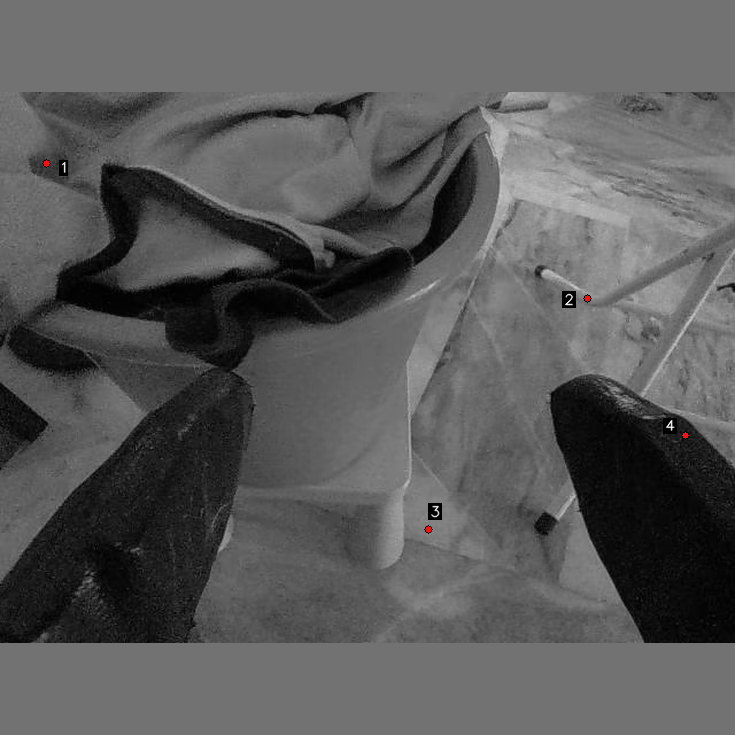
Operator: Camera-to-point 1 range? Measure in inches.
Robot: 8.4 in
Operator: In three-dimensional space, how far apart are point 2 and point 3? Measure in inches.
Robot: 21.2 in
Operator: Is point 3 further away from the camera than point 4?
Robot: Yes
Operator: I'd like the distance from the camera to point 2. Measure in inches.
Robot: 35.5 in
